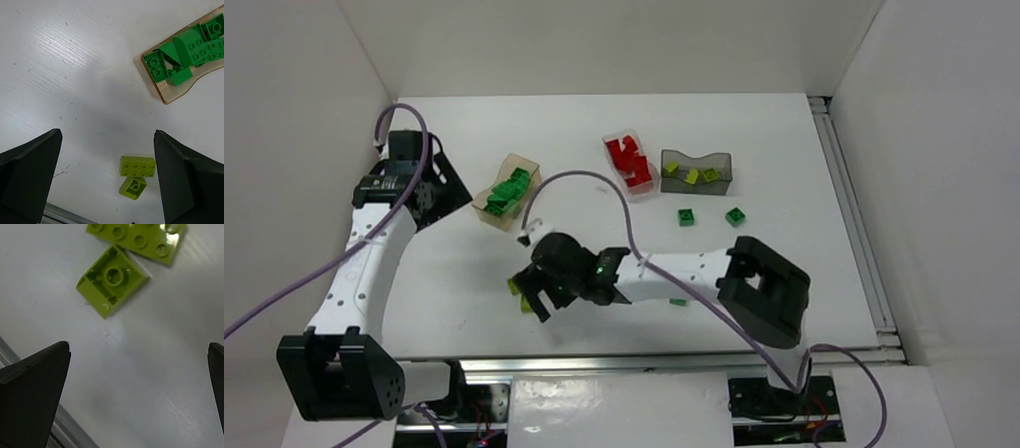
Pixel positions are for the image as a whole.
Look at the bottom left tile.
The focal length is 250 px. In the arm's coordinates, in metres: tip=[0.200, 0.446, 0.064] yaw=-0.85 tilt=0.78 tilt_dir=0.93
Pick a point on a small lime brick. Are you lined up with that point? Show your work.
Small lime brick: at (113, 280)
Going straight down, the gripper lands at: (152, 333)
Gap right in the picture ≈ -0.027 m
Gap up in the picture ≈ 0.041 m
Picture right, in the arm's axes = (cos(yaw), sin(yaw)) = (cos(-0.85), sin(-0.85)) = (0.660, -0.751)
Picture up, in the arm's axes = (-sin(yaw), cos(yaw)) = (0.751, 0.660)
Move = gap right × picture right + gap up × picture up = -0.027 × (0.660, -0.751) + 0.041 × (0.751, 0.660) = (0.013, 0.047) m
Target = tip + move = (0.200, 0.446) + (0.013, 0.047) = (0.213, 0.493) m
Length of the move = √(0.013² + 0.047²) = 0.049 m
Lined up (within 0.02 m)? 0.049 ≥ 0.02, so no
